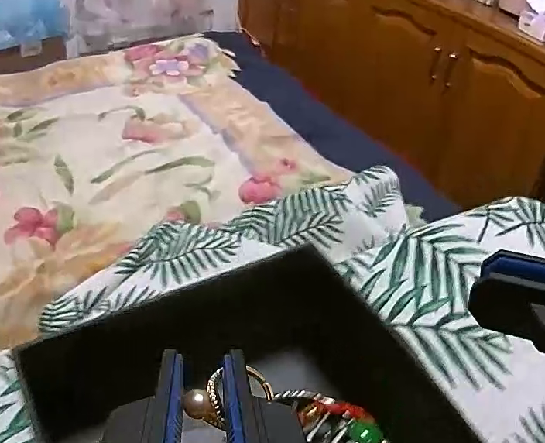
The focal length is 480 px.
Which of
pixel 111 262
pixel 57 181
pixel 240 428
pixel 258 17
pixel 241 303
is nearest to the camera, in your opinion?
pixel 240 428

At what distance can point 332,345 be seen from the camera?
7.87 inches

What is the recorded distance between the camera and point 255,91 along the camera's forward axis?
112.3cm

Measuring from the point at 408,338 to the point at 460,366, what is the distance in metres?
0.03

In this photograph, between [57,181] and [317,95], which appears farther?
[317,95]

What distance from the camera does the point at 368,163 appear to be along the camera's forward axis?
3.026ft

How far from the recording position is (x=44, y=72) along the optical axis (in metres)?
1.09

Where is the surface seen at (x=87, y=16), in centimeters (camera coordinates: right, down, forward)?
(-71.7, -84.2, 169.6)

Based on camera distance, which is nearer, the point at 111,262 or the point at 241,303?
the point at 241,303

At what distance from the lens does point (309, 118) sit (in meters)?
1.05

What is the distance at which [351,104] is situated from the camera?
1.68m

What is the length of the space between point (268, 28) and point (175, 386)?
2044mm

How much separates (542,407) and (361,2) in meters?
1.51

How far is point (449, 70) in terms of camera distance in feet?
4.18

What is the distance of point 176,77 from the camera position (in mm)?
1147

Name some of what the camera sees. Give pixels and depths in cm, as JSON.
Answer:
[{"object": "black open box", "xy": [329, 317], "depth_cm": 19.7}, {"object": "wooden cabinet", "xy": [476, 92], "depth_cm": 122.4}]

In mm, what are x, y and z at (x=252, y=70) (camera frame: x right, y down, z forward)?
(-45, -397, 1216)

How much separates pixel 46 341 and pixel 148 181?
26.27 inches
